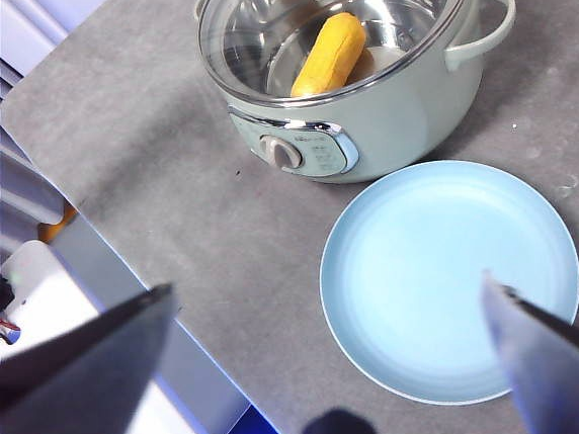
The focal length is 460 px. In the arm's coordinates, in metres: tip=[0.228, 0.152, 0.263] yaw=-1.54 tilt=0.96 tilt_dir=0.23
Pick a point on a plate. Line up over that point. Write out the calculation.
Plate: pixel (410, 249)
Spot straight below the gripper: (418, 414)
Error right in the picture ≈ 0.007 m
Error up in the picture ≈ 0.130 m
Picture right, in the arm's axes = (cos(yaw), sin(yaw)) = (cos(-1.54), sin(-1.54)) = (0.031, -1.000)
Picture up, in the arm's axes = (-sin(yaw), cos(yaw)) = (1.000, 0.031)
Move = error right · picture right + error up · picture up = 0.007 · (0.031, -1.000) + 0.130 · (1.000, 0.031) = (0.130, -0.003) m
Target = tip + move = (0.228, 0.152) + (0.130, -0.003) = (0.358, 0.149) m
Length of the move = √(0.130² + (-0.003)²) = 0.130 m
Lined up already (within 0.02 m)? 0.130 ≥ 0.02, so no
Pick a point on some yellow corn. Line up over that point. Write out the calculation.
Yellow corn: pixel (340, 39)
Spot straight below the gripper: (418, 414)
Error right in the picture ≈ -0.032 m
Error up in the picture ≈ 0.309 m
Picture right, in the arm's axes = (cos(yaw), sin(yaw)) = (cos(-1.54), sin(-1.54)) = (0.031, -1.000)
Picture up, in the arm's axes = (-sin(yaw), cos(yaw)) = (1.000, 0.031)
Move = error right · picture right + error up · picture up = -0.032 · (0.031, -1.000) + 0.309 · (1.000, 0.031) = (0.308, 0.042) m
Target = tip + move = (0.228, 0.152) + (0.308, 0.042) = (0.536, 0.194) m
Length of the move = √(0.308² + 0.042²) = 0.311 m
Lined up already (within 0.02 m)? 0.311 ≥ 0.02, so no
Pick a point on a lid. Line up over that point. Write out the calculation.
Lid: pixel (259, 28)
Spot straight below the gripper: (418, 414)
Error right in the picture ≈ -0.117 m
Error up in the picture ≈ 0.351 m
Picture right, in the arm's axes = (cos(yaw), sin(yaw)) = (cos(-1.54), sin(-1.54)) = (0.031, -1.000)
Picture up, in the arm's axes = (-sin(yaw), cos(yaw)) = (1.000, 0.031)
Move = error right · picture right + error up · picture up = -0.117 · (0.031, -1.000) + 0.351 · (1.000, 0.031) = (0.347, 0.128) m
Target = tip + move = (0.228, 0.152) + (0.347, 0.128) = (0.575, 0.280) m
Length of the move = √(0.347² + 0.128²) = 0.370 m
Lined up already (within 0.02 m)? 0.370 ≥ 0.02, so no
